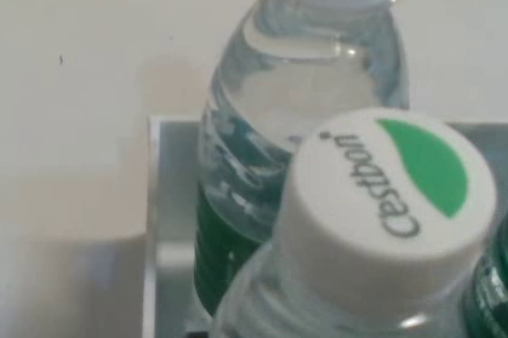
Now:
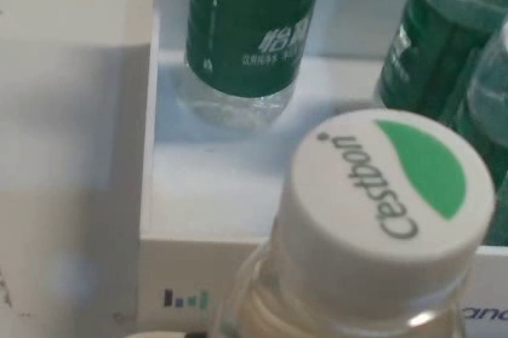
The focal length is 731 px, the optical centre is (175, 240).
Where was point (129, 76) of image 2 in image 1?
[121, 286]
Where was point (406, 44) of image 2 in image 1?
[502, 299]
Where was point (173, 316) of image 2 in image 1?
out of view
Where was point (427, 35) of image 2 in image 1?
out of view
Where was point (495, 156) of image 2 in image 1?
out of view
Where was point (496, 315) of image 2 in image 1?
out of view
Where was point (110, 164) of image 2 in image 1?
out of view
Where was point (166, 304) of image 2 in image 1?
out of view
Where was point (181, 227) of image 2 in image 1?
out of view
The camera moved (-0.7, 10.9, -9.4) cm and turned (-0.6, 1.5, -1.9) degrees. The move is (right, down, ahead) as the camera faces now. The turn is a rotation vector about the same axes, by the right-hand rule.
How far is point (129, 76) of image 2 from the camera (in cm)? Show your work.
Match in image 1: (121, 286)
Lens distortion: small
Corrected for the turn = (121, 286) rotated by (0.6, -1.5, 1.9) degrees = (100, 276)
Parallax in y = 276 - 76 = 200 px
Pixels from centre = 276 - 240 = 36 px
Depth = (focal length · move down - pixels from centre · move ahead) / parallax = (731 · 10.9 - 36 · (-9.4)) / 200 = (7967.9 - (-338.4)) / 200 = 8306.3 / 200 = 41.5 cm
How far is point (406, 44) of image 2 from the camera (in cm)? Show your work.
Match in image 1: (502, 299)
Lens distortion: small
Corrected for the turn = (502, 299) rotated by (0.6, -1.5, 1.9) degrees = (477, 301)
Parallax in y = 301 - 44 = 257 px
Pixels from centre = 301 - 240 = 61 px
Depth = (focal length · move down - pixels from centre · move ahead) / parallax = (731 · 10.9 - 61 · (-9.4)) / 257 = (7967.9 - (-573.4)) / 257 = 8541.3 / 257 = 33.2 cm
